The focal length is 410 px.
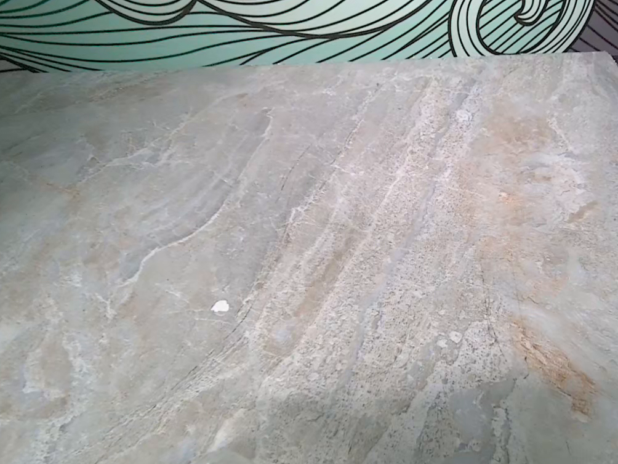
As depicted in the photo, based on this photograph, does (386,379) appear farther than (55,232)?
No

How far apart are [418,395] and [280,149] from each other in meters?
0.202

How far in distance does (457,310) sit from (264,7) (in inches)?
13.08

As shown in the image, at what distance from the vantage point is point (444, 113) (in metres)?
0.324

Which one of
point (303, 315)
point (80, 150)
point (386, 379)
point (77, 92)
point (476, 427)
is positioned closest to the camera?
point (476, 427)

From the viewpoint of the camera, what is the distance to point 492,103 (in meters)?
0.322

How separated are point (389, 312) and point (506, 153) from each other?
6.01 inches

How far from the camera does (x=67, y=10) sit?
1.470 feet

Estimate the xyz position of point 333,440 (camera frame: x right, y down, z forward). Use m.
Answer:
(0.011, 0.083, 0.176)

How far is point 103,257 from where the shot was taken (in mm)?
279

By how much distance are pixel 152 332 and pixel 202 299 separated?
0.026m

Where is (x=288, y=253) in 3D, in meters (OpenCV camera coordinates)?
(-0.009, 0.012, 0.254)

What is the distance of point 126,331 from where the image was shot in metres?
0.239

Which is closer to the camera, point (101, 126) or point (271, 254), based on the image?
point (271, 254)

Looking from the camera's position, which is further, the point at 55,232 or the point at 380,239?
the point at 55,232

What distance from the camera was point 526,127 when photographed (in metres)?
0.294

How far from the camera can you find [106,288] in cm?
26.3

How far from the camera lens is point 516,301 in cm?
19.8

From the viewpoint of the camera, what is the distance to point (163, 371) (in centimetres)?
21.8

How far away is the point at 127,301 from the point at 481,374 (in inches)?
7.37

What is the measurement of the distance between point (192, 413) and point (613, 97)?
364 millimetres

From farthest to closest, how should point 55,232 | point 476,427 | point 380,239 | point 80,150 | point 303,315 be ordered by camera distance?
1. point 80,150
2. point 55,232
3. point 380,239
4. point 303,315
5. point 476,427

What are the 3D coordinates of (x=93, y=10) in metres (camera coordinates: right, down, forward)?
(-0.175, -0.178, 0.444)
